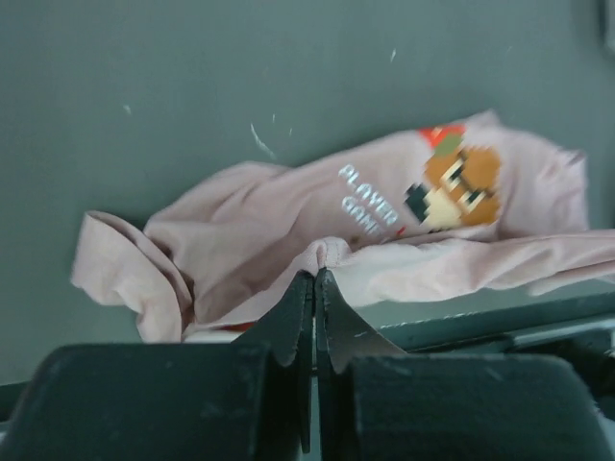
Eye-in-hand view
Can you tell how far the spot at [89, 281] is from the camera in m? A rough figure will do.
0.30

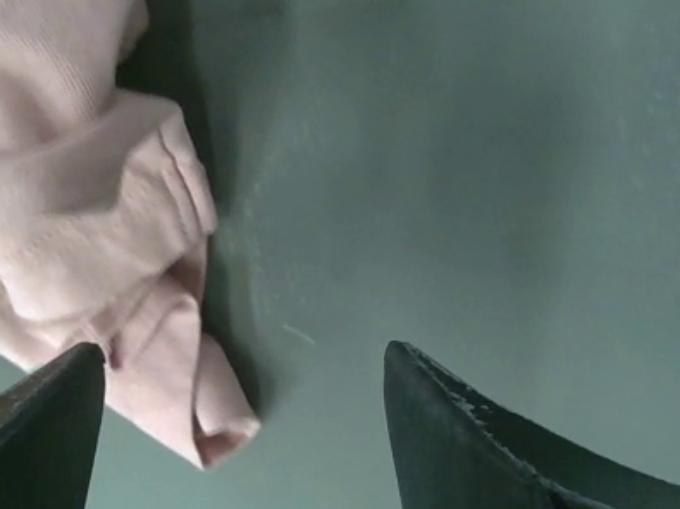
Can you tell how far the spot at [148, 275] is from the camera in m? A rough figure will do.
0.18

